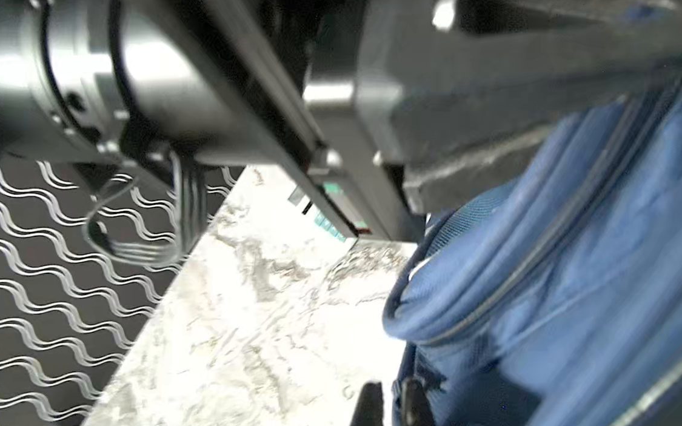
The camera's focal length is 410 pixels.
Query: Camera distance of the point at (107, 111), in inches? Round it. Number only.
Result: 5
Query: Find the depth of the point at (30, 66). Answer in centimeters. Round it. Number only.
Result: 12
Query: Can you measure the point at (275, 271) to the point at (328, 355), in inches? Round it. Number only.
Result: 7
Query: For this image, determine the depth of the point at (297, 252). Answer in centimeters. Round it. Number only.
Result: 59
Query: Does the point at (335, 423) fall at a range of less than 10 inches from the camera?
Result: no
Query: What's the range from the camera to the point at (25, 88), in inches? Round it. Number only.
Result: 5
